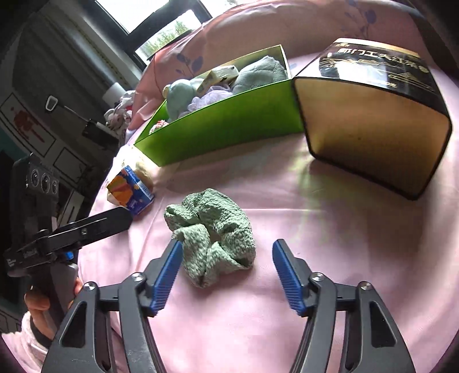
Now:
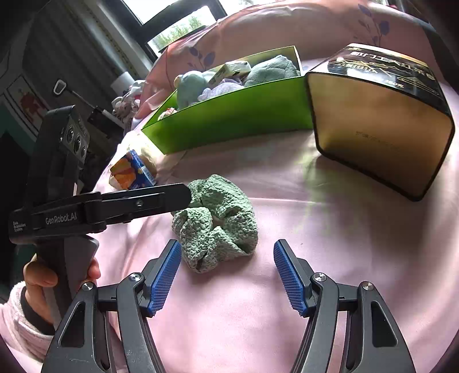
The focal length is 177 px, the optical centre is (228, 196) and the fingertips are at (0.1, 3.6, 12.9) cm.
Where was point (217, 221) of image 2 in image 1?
[216, 236]
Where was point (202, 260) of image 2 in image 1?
[203, 276]
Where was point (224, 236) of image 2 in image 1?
[222, 253]
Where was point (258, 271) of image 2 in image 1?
[257, 282]
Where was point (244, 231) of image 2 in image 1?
[242, 247]
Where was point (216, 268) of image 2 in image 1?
[216, 283]
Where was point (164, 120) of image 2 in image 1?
[156, 134]
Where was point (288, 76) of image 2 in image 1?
[276, 79]
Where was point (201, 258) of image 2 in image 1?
[201, 275]
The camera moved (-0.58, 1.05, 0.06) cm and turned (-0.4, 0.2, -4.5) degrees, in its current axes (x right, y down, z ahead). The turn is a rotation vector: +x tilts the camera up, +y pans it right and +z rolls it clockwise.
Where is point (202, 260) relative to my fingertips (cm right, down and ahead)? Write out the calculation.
Same point in image 1: (203, 276)
Lens distortion: too large to triangulate
Depth by eye ≈ 13.4 cm
Right of the camera ≈ -2.0 cm
Down from the camera ≈ 5.1 cm
From the fingertips = (right, down, depth) - fingertips = (-2.0, 5.1, 13.4) - (0.1, 3.6, 12.9) = (-2.1, 1.5, 0.5) cm
Would closing now pinch that exact spot? maybe
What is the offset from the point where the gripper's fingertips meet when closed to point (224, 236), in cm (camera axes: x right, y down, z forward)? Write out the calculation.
Same point in image 1: (222, 253)
Lens distortion: too large to triangulate
Depth by eye ≈ 13.0 cm
Right of the camera = (x - centre x) * depth / focal length = (224 - 228) * 13.0 / 177 = -0.3 cm
Down from the camera = (y - centre y) * depth / focal length = (236 - 196) * 13.0 / 177 = 2.9 cm
From the fingertips = (right, down, depth) - fingertips = (-0.3, 2.9, 13.0) - (0.1, 3.6, 12.9) = (-0.4, -0.7, 0.1) cm
Would closing now pinch that exact spot? yes
